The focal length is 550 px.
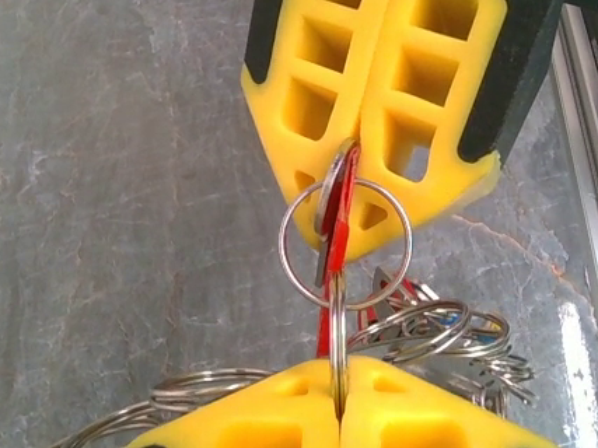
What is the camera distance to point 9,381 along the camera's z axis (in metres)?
0.288

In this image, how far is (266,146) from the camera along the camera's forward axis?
0.107 m

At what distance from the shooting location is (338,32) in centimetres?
9.5

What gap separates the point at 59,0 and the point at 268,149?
0.425 m

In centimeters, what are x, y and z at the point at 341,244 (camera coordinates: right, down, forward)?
(0.7, 0.3, 9.7)

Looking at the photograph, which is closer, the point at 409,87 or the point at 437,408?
the point at 437,408

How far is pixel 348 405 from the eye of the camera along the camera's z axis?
3.00 inches

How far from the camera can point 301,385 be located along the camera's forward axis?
0.277 ft

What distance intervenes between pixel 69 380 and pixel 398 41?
0.259 metres

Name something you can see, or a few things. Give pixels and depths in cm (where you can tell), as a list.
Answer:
- red tag (336, 231): 9.7 cm
- keyring (451, 336)

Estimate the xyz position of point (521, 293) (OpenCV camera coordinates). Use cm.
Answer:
(11.5, 3.6, 28.1)

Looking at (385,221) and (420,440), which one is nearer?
(420,440)

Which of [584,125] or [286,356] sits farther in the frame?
[584,125]

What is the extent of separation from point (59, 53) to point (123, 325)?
23.2 cm

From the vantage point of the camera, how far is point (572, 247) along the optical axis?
0.954 ft

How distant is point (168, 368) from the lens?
28.3cm

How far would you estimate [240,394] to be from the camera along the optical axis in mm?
81

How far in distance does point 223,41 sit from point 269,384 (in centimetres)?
36.1
